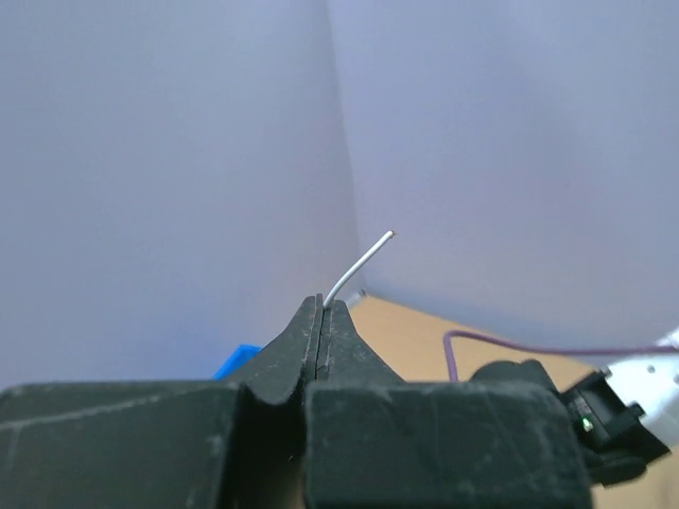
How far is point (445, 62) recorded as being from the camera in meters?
0.771

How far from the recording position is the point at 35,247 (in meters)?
0.555

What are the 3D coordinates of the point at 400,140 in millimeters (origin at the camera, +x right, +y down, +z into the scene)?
(126, -261, 904)

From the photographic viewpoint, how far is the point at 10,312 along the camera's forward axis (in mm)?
549

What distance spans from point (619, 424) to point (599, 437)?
19mm

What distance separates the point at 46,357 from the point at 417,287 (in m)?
0.770

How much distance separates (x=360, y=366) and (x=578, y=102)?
74.0 cm

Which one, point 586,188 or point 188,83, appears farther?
point 586,188

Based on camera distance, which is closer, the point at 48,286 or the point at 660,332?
the point at 48,286

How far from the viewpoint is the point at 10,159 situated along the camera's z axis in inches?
20.18

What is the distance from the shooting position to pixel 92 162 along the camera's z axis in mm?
584

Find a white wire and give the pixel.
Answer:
(362, 261)

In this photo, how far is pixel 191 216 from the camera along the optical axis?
72.0 centimetres

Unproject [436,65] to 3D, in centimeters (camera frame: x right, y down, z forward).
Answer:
(17.8, -37.1, 78.3)

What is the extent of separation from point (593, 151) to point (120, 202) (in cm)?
75.6

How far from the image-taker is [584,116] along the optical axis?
2.176 ft

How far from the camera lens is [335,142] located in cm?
95.0
